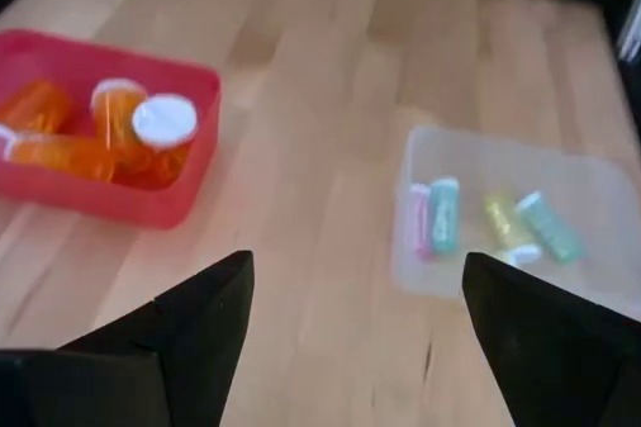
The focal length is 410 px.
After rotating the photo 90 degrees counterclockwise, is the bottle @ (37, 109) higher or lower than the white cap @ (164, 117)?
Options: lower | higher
lower
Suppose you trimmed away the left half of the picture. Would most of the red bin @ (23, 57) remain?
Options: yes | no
no
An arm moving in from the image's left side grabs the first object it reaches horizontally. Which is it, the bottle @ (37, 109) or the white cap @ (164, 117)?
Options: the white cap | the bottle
the bottle
